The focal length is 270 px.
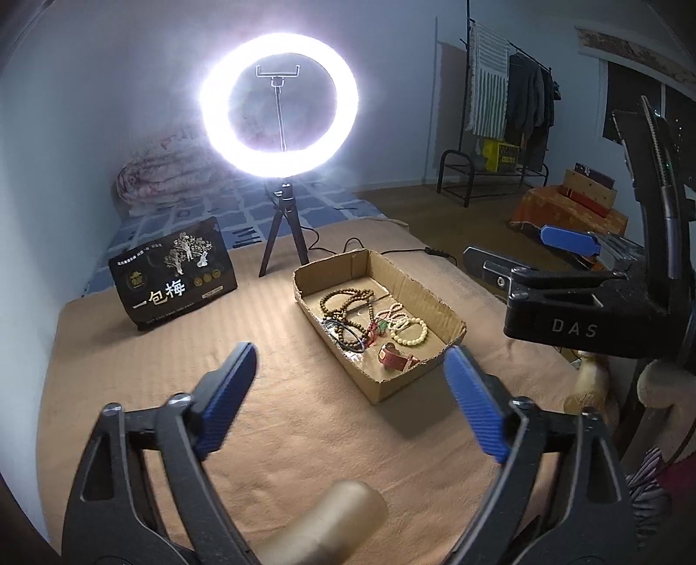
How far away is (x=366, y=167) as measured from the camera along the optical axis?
1959mm

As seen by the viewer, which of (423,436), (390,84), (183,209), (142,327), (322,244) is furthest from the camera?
(390,84)

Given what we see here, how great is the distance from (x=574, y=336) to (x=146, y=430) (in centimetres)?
16.4

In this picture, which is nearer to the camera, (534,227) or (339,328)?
(339,328)

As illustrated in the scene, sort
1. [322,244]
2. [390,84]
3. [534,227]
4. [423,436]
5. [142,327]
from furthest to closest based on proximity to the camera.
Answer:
[390,84], [534,227], [322,244], [142,327], [423,436]

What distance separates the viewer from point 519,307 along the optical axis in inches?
3.67

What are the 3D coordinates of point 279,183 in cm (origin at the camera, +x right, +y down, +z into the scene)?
(-12.9, -17.0, 47.4)

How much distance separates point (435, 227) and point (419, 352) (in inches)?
51.43

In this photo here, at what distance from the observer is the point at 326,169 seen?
183.4 cm

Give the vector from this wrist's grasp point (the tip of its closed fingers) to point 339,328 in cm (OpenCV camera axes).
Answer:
(-1.4, 5.3, 29.6)

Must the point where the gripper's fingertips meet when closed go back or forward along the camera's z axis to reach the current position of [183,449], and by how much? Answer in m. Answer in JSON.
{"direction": "back", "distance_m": 0.079}

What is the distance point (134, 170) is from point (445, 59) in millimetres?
2344

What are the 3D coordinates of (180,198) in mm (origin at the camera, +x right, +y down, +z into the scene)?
(-744, -336, 988)

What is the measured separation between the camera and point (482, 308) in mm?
481

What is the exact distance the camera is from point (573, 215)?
3.699 ft

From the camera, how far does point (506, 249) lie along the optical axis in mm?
1352

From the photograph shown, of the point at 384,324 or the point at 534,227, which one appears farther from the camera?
the point at 534,227

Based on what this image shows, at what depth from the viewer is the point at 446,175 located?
225.0cm

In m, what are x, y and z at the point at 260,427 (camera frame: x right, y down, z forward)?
(-0.113, 0.196, 0.290)

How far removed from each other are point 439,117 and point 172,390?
245.0cm

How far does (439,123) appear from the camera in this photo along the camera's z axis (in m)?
1.96

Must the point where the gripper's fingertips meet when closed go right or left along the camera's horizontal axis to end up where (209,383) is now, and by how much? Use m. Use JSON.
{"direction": "left", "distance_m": 0.050}

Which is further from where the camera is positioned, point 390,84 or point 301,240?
point 390,84

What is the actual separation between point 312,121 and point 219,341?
0.41 metres

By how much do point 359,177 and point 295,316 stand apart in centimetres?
174.2

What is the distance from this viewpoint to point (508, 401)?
0.07m

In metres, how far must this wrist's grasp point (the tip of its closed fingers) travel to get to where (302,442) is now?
0.23
